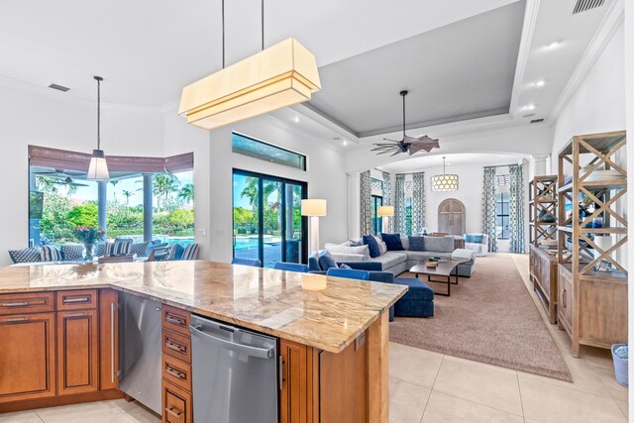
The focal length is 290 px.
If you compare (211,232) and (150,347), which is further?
(211,232)

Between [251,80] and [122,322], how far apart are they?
1.96m

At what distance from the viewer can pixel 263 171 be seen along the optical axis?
19.0 feet

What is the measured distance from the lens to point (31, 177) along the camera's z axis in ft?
14.6

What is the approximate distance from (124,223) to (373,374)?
18.1 feet

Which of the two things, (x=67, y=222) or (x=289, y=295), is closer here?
(x=289, y=295)

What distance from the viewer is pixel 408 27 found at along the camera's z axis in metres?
2.87

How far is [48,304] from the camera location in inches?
80.9

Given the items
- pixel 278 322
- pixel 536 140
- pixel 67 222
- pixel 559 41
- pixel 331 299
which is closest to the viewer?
pixel 278 322

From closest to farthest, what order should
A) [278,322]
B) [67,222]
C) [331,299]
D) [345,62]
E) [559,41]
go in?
1. [278,322]
2. [331,299]
3. [559,41]
4. [345,62]
5. [67,222]

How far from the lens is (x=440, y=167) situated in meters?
11.7

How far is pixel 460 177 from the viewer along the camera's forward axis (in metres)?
11.4

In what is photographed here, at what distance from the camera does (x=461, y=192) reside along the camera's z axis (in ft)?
37.3

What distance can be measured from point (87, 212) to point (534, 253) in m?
7.76

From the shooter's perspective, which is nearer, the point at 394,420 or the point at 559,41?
the point at 394,420

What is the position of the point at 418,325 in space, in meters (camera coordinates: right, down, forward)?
(1.26, 1.41, 3.62)

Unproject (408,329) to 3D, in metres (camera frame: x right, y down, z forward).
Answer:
(1.10, 1.41, 3.50)

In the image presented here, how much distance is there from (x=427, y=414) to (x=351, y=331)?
136 cm

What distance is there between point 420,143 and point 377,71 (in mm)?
1595

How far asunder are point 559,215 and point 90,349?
4827mm

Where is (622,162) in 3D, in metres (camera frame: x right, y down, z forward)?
(2.99, -0.47, 2.86)

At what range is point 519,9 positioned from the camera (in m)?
3.01

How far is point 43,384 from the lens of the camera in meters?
2.07
